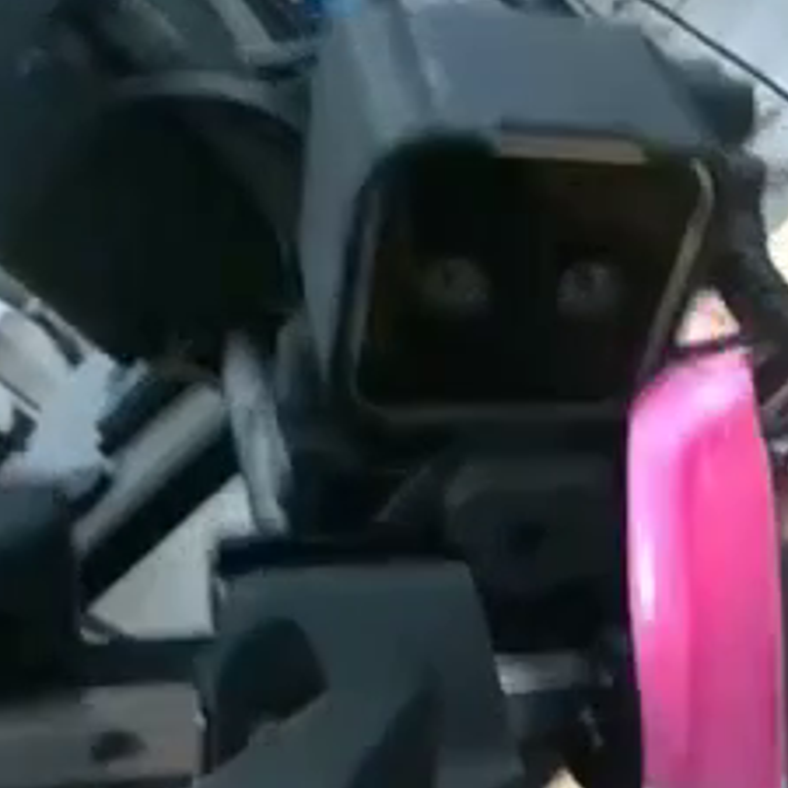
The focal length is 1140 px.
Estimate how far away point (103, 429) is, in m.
1.040
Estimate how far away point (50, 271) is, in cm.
18.9
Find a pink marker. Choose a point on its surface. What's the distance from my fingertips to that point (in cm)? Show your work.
Where the fingertips would meet: at (669, 680), depth ~ 10.9 cm
Pink marker: at (702, 485), depth ~ 10.4 cm
Ahead = object depth - fingertip depth = 10.4 - 10.9 = -0.5 cm
Right of the fingertips ~ 0.2 cm
Down from the fingertips ~ -1.9 cm
Distance = sqrt(ahead**2 + right**2 + down**2) = sqrt((-0.5)**2 + 0.2**2 + (-1.9)**2) = 2.0 cm
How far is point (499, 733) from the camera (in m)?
0.123
